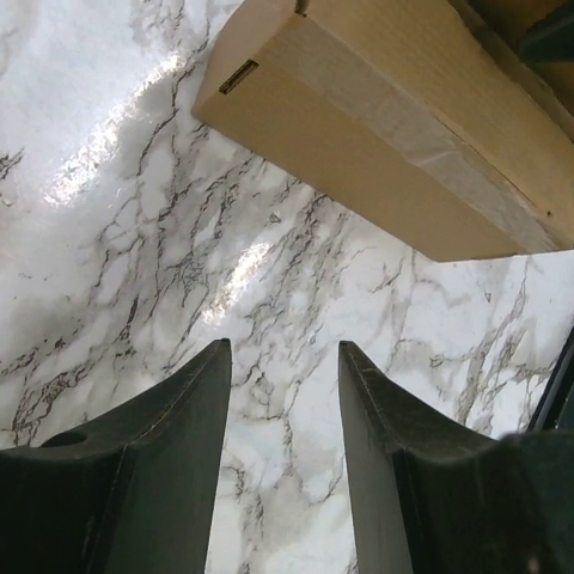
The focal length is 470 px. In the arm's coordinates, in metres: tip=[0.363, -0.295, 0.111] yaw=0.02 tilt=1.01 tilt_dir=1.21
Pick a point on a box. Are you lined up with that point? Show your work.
Box: at (378, 101)
Spot straight below the gripper: (193, 336)
Gap right in the picture ≈ 0.041 m
Gap up in the picture ≈ 0.091 m
Picture right, in the arm's axes = (cos(yaw), sin(yaw)) = (cos(0.02), sin(0.02)) = (1.000, 0.020)
Picture up, in the arm's axes = (-sin(yaw), cos(yaw)) = (-0.020, 1.000)
Move = gap right · picture right + gap up · picture up = 0.041 · (1.000, 0.020) + 0.091 · (-0.020, 1.000) = (0.039, 0.092) m
New position = tip + move = (0.363, -0.295) + (0.039, 0.092) = (0.402, -0.203) m
Distance to move = √(0.039² + 0.092²) = 0.100 m
Lined up (within 0.02 m)? 0.100 ≥ 0.02, so no
